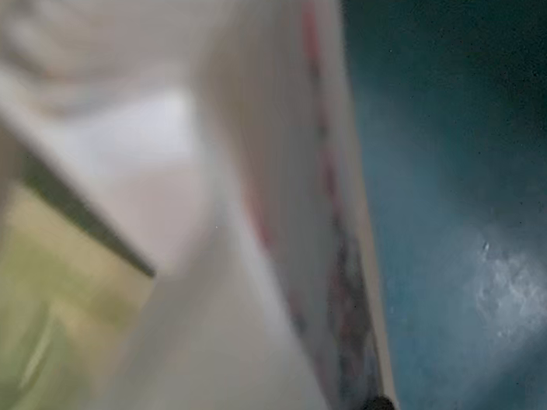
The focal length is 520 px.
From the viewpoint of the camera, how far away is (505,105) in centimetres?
14.2

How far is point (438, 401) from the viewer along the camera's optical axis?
0.580 feet

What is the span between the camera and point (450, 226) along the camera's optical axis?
6.43 inches

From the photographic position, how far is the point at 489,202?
0.151 metres

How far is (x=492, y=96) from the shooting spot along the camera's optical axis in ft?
0.475

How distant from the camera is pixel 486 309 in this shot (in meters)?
0.157

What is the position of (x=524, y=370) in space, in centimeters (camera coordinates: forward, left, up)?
(14.9, -7.2, -4.3)

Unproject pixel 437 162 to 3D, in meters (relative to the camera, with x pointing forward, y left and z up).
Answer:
(0.164, -0.053, 0.013)

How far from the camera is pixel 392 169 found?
0.179 m

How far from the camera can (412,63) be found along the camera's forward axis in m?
0.166

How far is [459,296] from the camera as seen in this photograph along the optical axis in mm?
164

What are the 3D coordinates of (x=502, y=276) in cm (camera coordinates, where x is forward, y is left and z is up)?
(15.1, -6.7, -1.9)
